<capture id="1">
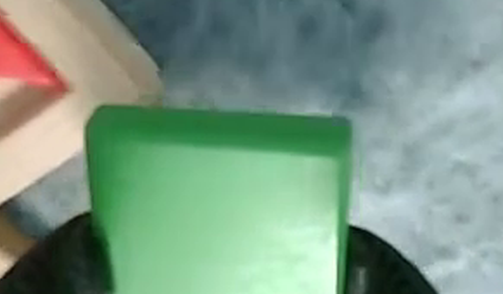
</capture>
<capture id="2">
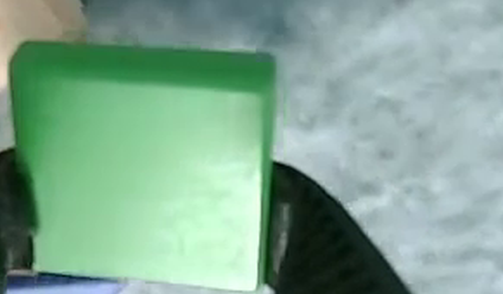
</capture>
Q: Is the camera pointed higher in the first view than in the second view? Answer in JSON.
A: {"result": "yes"}
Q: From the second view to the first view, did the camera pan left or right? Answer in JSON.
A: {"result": "left"}
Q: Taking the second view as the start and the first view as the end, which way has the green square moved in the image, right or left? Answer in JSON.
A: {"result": "right"}
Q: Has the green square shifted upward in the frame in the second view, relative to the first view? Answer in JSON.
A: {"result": "yes"}
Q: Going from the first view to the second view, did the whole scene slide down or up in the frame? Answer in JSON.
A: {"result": "up"}
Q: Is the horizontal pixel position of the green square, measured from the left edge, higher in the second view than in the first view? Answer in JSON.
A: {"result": "no"}
